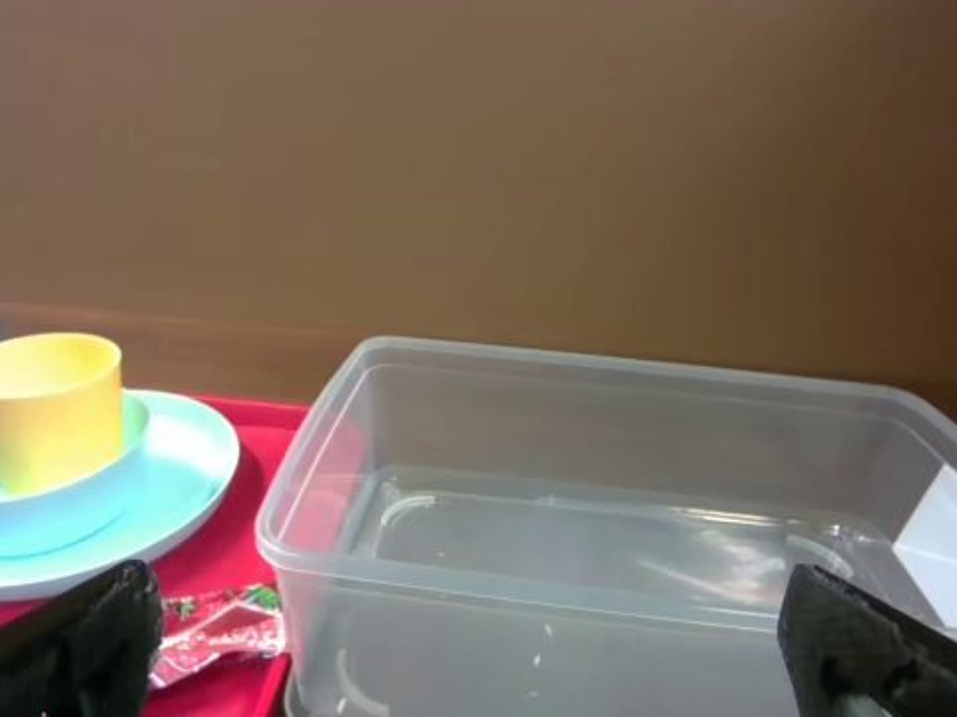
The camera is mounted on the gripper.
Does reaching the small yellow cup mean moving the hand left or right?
Left
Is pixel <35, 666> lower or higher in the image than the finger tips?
Lower
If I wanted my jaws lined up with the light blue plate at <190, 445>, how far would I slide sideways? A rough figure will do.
7 inches left
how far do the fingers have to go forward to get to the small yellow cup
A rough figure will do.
10 inches
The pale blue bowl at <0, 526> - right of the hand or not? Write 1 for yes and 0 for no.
0
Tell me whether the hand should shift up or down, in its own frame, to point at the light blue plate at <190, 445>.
Down
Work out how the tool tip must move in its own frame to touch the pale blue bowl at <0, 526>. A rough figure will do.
9 inches left, then 5 inches down, then 7 inches forward
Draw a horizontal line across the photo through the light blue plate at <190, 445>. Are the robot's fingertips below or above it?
Below
